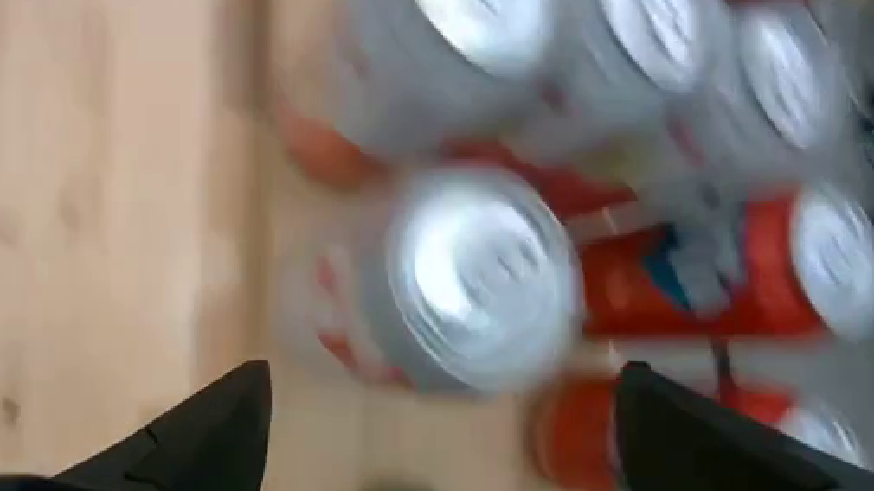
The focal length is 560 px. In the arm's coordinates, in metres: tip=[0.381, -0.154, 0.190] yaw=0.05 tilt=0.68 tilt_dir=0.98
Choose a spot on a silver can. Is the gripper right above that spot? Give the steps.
Silver can: at (431, 296)
Spot straight below the gripper: (244, 388)
Error right in the picture ≈ 0.010 m
Error up in the picture ≈ 0.023 m
Picture right, in the arm's axes = (cos(yaw), sin(yaw)) = (cos(0.05), sin(0.05)) = (0.999, 0.050)
Picture up, in the arm's axes = (-sin(yaw), cos(yaw)) = (-0.050, 0.999)
Move = error right × picture right + error up × picture up = 0.010 × (0.999, 0.050) + 0.023 × (-0.050, 0.999) = (0.009, 0.023) m
Target = tip + move = (0.381, -0.154) + (0.009, 0.023) = (0.390, -0.131) m
Length of the move = √(0.009² + 0.023²) = 0.025 m
Lined up (within 0.02 m)? 0.025 ≥ 0.02, so no
